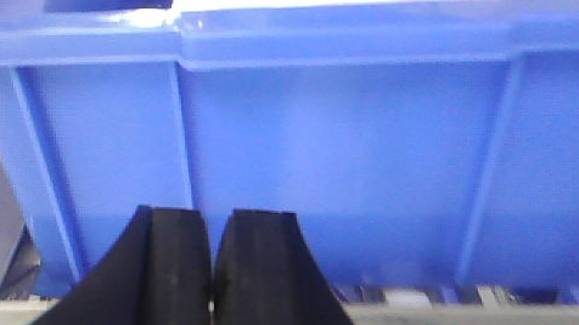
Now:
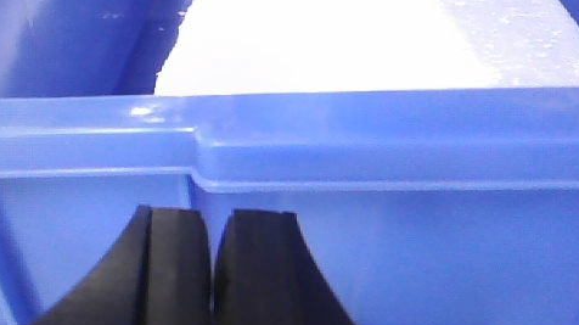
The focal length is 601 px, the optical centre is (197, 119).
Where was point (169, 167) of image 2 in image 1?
[161, 55]
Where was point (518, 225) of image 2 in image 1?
[400, 104]
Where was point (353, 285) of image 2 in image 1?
[292, 157]
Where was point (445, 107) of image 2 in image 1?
[339, 13]
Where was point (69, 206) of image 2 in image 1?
[91, 95]
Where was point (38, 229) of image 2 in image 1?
[68, 115]
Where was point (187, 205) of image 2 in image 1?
[173, 87]
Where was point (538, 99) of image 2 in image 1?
[399, 7]
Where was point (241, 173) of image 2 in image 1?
[206, 54]
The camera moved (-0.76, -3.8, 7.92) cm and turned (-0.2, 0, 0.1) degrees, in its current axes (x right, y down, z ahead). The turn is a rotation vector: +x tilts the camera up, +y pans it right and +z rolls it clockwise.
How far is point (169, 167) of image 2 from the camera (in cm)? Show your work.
Same point in image 1: (161, 55)
Lens distortion: small
Corrected for the turn = (161, 55) rotated by (0.2, 0, -0.1) degrees = (161, 53)
Parallax in y = 53 - 167 = -114 px
Pixels from centre = 53 - 119 = -66 px
Depth = (focal length × move down - pixels from centre × move ahead) / parallax = (601 × (-3.8) - (-66) × 7.92) / (-114) = (-2283.8 - (-522.72)) / (-114) = -1761.08 / (-114) = 15.4 cm
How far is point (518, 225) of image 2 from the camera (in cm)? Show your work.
Same point in image 1: (400, 104)
Lens distortion: small
Corrected for the turn = (400, 104) rotated by (0.2, 0, -0.1) degrees = (400, 102)
Parallax in y = 102 - 225 = -123 px
Pixels from centre = 102 - 119 = -17 px
Depth = (focal length × move down - pixels from centre × move ahead) / parallax = (601 × (-3.8) - (-17) × 7.92) / (-123) = (-2283.8 - (-134.64)) / (-123) = -2149.16 / (-123) = 17.5 cm
